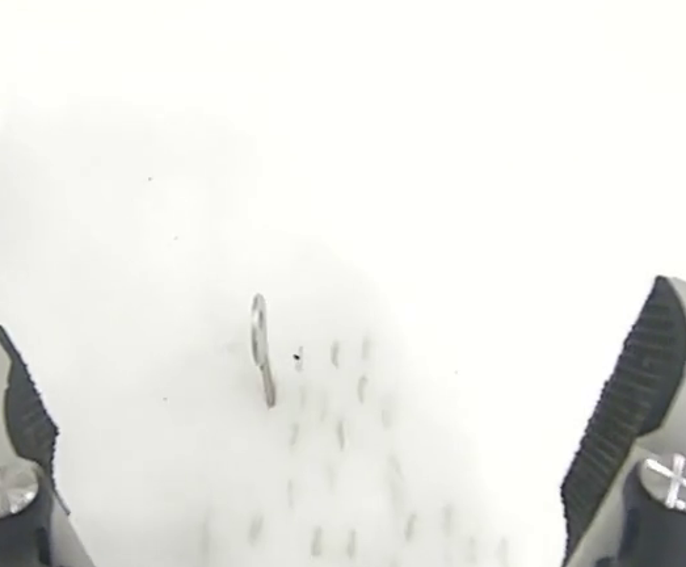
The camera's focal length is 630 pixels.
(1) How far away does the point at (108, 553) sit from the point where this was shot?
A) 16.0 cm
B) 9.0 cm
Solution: A
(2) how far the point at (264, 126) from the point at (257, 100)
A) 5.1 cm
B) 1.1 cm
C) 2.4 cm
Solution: B
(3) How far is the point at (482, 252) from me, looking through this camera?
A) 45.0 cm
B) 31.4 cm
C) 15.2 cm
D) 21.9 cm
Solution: D
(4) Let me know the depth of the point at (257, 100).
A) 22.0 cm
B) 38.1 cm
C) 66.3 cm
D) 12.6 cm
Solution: A
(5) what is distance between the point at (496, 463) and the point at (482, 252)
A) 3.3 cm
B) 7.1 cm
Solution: B
